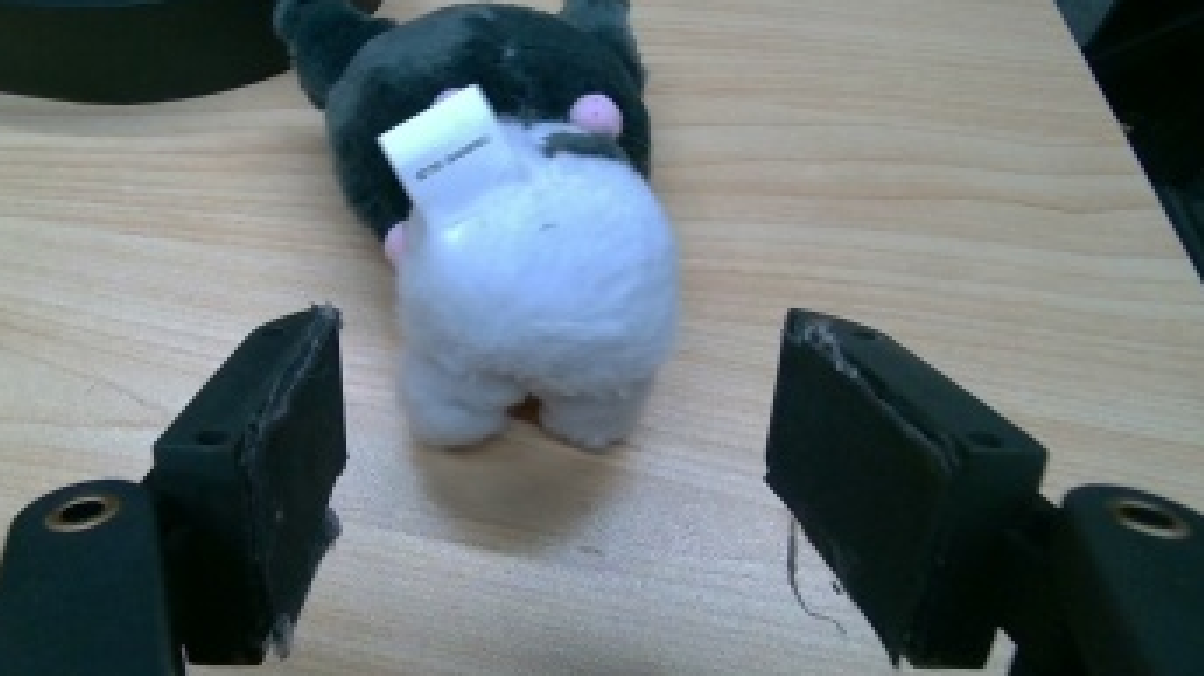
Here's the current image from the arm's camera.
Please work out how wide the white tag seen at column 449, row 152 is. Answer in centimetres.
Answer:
about 1.7 centimeters
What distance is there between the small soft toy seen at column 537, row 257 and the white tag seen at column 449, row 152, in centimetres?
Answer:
about 2.1 centimeters
